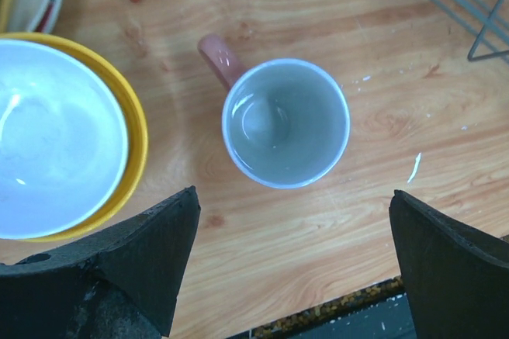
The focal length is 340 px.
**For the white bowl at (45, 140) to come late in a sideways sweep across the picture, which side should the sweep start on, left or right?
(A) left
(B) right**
(B) right

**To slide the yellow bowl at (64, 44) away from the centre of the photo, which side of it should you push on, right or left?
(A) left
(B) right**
(B) right

